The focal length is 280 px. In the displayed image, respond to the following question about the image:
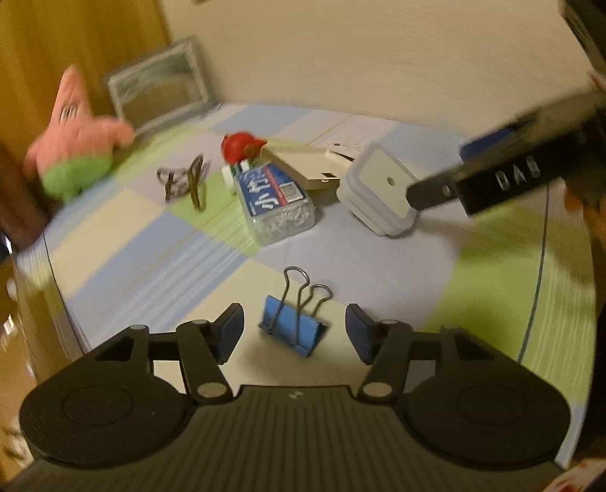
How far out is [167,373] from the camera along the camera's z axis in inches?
6.56

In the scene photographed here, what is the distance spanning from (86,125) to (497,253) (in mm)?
599

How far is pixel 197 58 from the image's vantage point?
0.476 m

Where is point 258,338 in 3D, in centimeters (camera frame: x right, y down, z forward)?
(-2.5, 6.6, 18.2)

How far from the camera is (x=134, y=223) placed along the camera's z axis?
0.309m

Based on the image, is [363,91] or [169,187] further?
[363,91]

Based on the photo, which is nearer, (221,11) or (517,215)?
(517,215)

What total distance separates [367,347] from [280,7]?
472 millimetres

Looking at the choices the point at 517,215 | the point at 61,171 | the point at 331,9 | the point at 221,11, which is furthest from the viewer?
the point at 221,11

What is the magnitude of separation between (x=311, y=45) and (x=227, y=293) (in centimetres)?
38.0

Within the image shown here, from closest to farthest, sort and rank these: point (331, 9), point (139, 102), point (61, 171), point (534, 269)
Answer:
point (534, 269)
point (331, 9)
point (61, 171)
point (139, 102)

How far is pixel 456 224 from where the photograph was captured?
21.8 cm

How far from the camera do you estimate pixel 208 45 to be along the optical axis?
0.469 meters

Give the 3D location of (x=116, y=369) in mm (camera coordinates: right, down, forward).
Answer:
(-49, 35, 60)

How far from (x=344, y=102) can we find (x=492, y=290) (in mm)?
354

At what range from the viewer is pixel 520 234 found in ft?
0.639

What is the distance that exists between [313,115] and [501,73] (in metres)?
0.295

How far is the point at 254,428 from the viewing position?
0.158ft

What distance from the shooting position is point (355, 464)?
1.50 inches

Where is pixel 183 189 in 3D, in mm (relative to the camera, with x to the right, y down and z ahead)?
(-138, -63, 329)

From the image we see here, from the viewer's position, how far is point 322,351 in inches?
6.62

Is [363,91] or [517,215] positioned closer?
[517,215]

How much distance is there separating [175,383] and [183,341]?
0.354 feet
